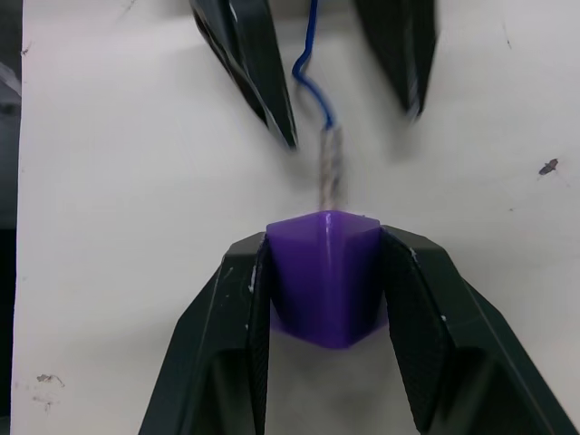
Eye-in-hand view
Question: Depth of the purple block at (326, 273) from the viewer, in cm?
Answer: 7.6 cm.

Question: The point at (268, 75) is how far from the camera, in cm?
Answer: 8.4 cm.

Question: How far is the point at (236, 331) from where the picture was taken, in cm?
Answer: 6.0 cm.

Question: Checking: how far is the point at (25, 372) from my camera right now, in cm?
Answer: 9.8 cm.

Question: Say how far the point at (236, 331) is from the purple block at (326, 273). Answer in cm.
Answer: 2.4 cm.

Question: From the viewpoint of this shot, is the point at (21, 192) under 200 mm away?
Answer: Yes.

